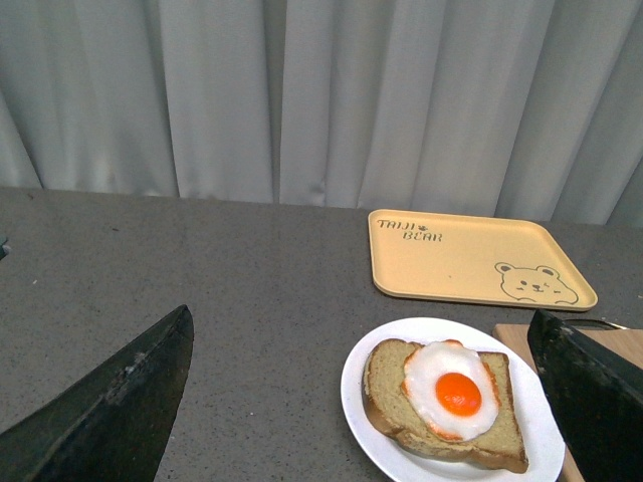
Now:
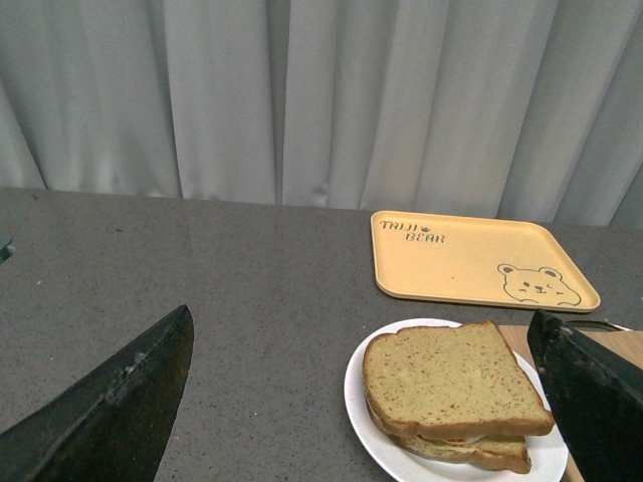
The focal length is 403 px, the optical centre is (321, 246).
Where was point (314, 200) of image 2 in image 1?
[312, 199]
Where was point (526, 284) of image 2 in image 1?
[524, 283]
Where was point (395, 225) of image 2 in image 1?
[392, 224]
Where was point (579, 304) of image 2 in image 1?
[576, 303]
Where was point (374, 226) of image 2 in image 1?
[371, 225]
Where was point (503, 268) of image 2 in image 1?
[501, 267]
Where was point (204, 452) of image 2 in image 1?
[200, 452]
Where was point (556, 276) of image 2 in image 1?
[553, 275]
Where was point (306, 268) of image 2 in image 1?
[304, 267]
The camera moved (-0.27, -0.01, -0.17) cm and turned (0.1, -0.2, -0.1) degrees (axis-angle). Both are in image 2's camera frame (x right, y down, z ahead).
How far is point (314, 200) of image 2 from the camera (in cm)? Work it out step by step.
In image 1: (312, 199)
Lens distortion: small
Without the rotation = (312, 199) rotated by (-0.1, 0.2, 0.1) degrees = (313, 200)
Disparity in x = 313 - 314 = -1 px, too small to triangulate
Depth by eye: about 73.6 cm
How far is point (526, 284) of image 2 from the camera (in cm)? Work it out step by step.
In image 1: (524, 283)
Lens distortion: small
Without the rotation = (524, 283) rotated by (-0.1, 0.2, 0.1) degrees = (526, 284)
Disparity in x = 526 - 526 = 0 px, too small to triangulate
Depth by eye: about 58.6 cm
